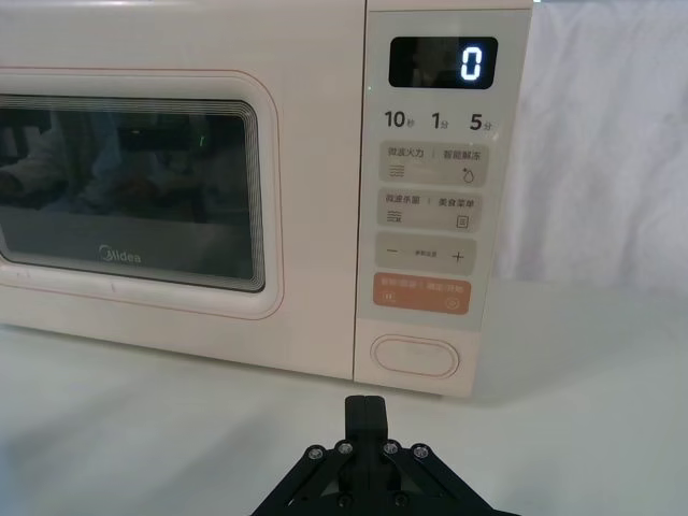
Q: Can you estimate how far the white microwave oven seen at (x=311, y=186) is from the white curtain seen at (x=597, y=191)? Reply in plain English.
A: Estimated: 43 cm.
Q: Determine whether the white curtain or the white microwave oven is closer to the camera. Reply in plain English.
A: The white microwave oven, by the look of it.
